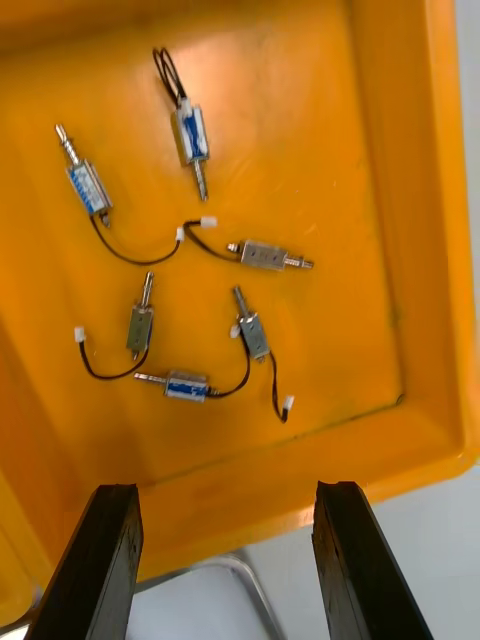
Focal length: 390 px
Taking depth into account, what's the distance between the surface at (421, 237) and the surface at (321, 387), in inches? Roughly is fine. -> approximately 5 in
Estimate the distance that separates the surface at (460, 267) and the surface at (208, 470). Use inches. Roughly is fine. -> approximately 9 in
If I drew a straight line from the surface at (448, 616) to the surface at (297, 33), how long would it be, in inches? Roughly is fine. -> approximately 22 in
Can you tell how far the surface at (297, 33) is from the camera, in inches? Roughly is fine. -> approximately 9 in
